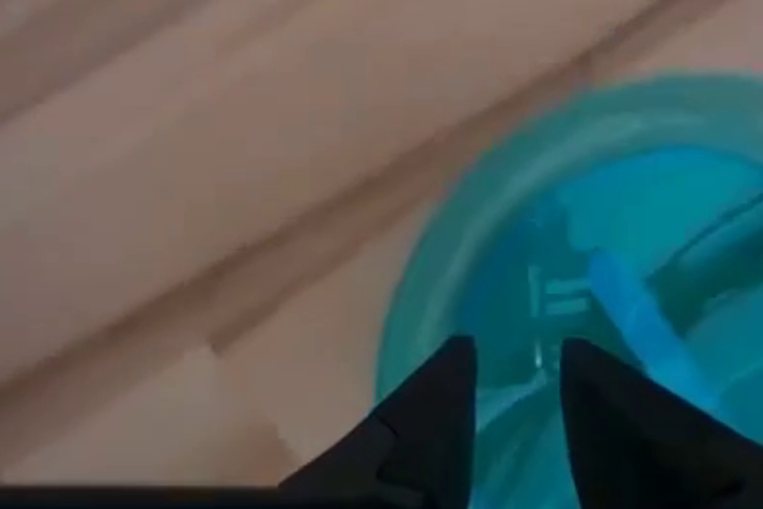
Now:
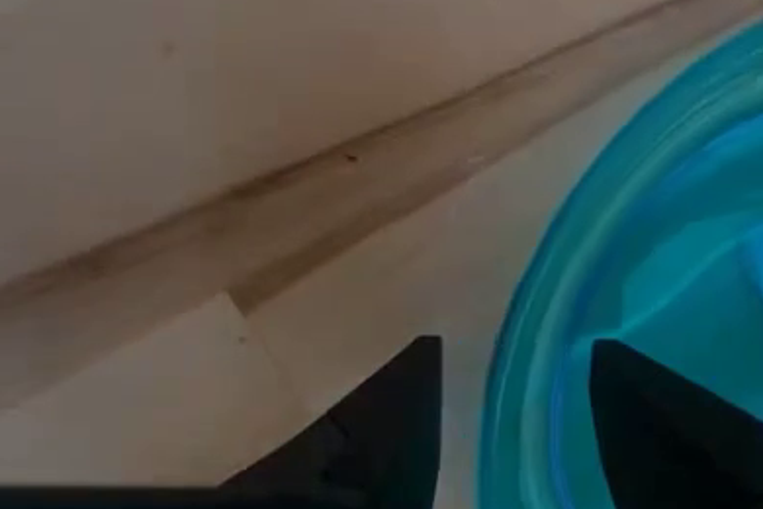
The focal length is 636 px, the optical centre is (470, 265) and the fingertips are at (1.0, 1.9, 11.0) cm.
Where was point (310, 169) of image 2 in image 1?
[251, 255]
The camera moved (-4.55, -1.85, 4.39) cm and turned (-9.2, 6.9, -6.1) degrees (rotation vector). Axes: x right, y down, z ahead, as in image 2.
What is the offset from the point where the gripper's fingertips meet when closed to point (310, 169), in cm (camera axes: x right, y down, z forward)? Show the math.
Match in image 1: (251, 255)
Lens distortion: small
Corrected for the turn = (251, 255) rotated by (9.2, -6.9, 6.1) degrees = (164, 119)
Disparity in x = 164 − 310 = -146 px
Pixels from centre = 164 − 470 = -306 px
Depth = (focal length × move right − pixels from centre × move ahead) ÷ disparity = (636 × (-4.55) − (-306) × 4.39) ÷ (-146) = (-2893.8 − (-1343.34)) ÷ (-146) = -1550.46 ÷ (-146) = 10.6 cm
Right of the camera = (x − centre x) × depth ÷ focal length = (310 − 470) × 10.6 ÷ 636 = -2.7 cm
Down from the camera = (y − centre y) × depth ÷ focal length = (169 − 265) × 10.6 ÷ 636 = -1.6 cm
Offset = (right, down, depth) − fingertips = (-2.7, -1.6, 10.6) − (1.0, 1.9, 11.0) = (-3.7, -3.5, -0.4) cm
Would the fingertips close on that exact spot? no
